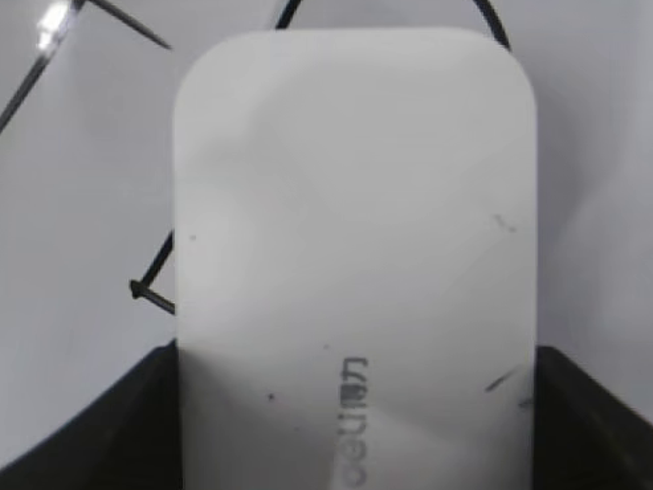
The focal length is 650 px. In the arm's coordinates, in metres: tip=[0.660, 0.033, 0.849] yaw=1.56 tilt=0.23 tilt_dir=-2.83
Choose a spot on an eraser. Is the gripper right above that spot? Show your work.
Eraser: pixel (356, 250)
Going straight down, the gripper lands at: (351, 388)
Gap right in the picture ≈ 0.002 m
Gap up in the picture ≈ 0.028 m
Picture right, in the arm's axes = (cos(yaw), sin(yaw)) = (cos(1.56), sin(1.56)) = (0.011, 1.000)
Picture up, in the arm's axes = (-sin(yaw), cos(yaw)) = (-1.000, 0.011)
Move = gap right · picture right + gap up · picture up = 0.002 · (0.011, 1.000) + 0.028 · (-1.000, 0.011) = (-0.028, 0.002) m
Goal = tip + move = (0.660, 0.033) + (-0.028, 0.002) = (0.632, 0.035) m
Length of the move = √((-0.028)² + 0.002²) = 0.028 m
Lined up (within 0.02 m)? 0.028 ≥ 0.02, so no
